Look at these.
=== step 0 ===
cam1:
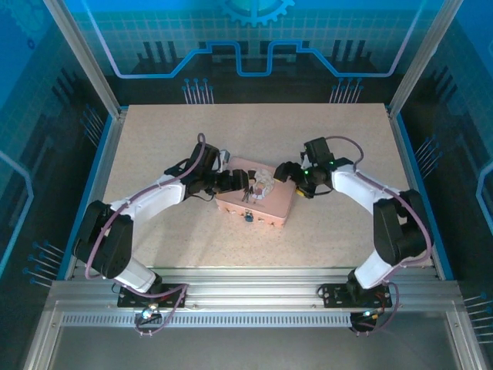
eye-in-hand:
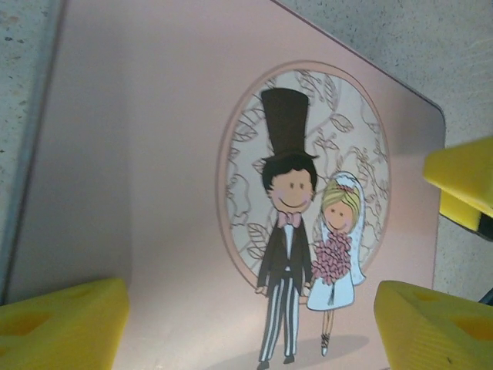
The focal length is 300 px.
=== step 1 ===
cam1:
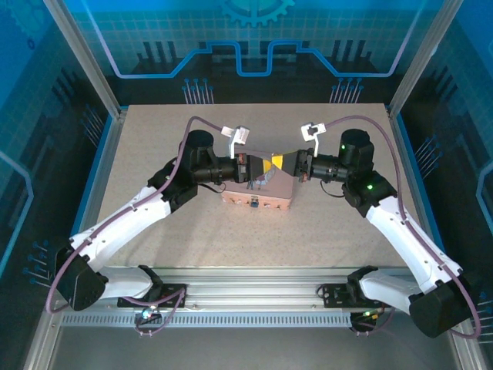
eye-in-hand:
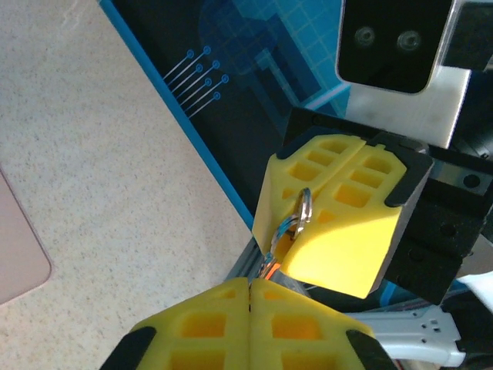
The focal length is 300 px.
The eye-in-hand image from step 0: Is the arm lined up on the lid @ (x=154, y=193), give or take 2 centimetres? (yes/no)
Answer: No.
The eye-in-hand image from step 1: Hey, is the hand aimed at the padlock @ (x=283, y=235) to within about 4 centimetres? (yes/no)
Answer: Yes.
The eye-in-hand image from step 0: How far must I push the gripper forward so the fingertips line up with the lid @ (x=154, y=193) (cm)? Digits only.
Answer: 2.0
